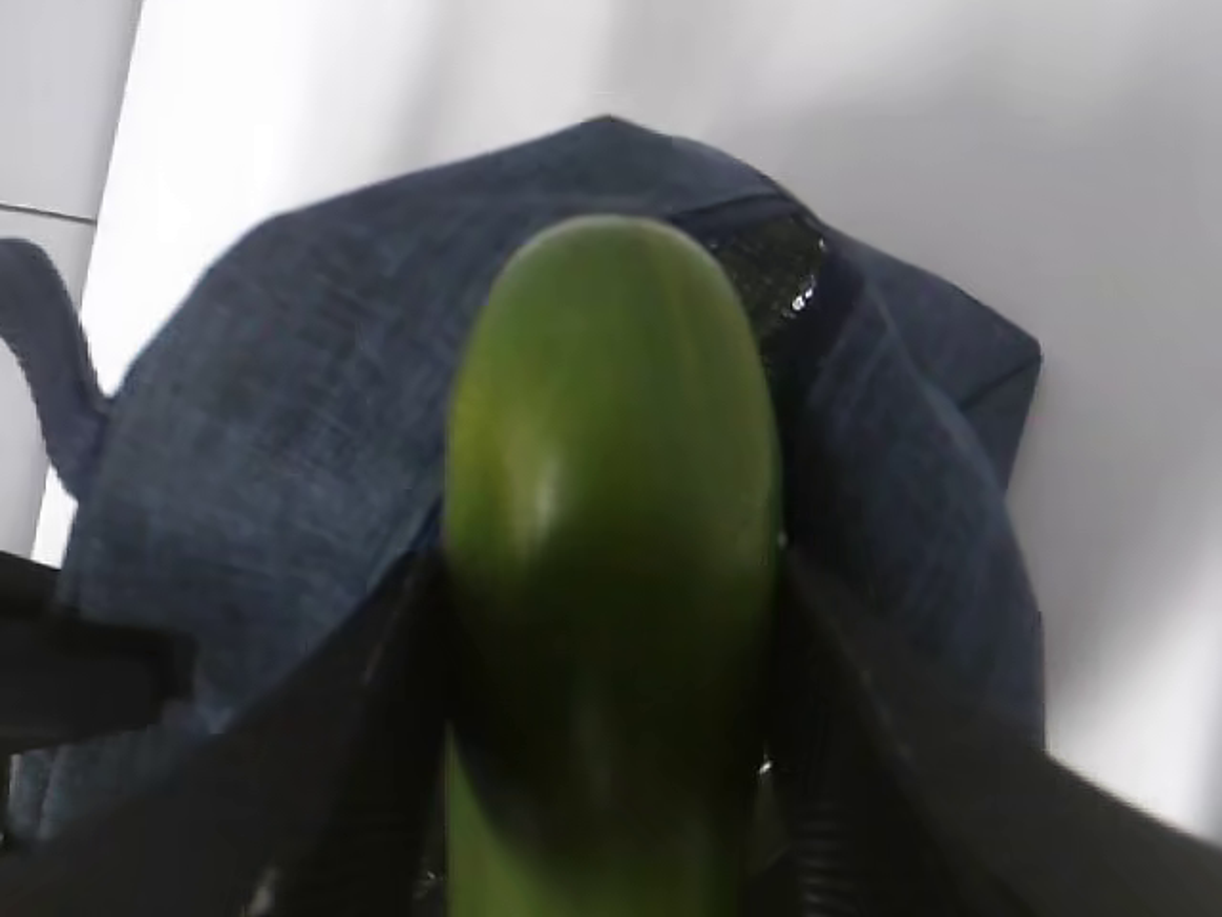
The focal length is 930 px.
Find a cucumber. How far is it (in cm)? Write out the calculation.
Pixel: (613, 516)
Edge pixels: (449, 566), (774, 566)
Size in pixels = 774 - 449 = 325 px
Physical size: about 3.5 cm
Distance = focal length * physical size / size in pixels = 930 * 3.5 / 325 = 10.0 cm
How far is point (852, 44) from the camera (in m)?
0.285
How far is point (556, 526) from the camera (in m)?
0.093
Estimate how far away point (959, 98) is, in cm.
26.2
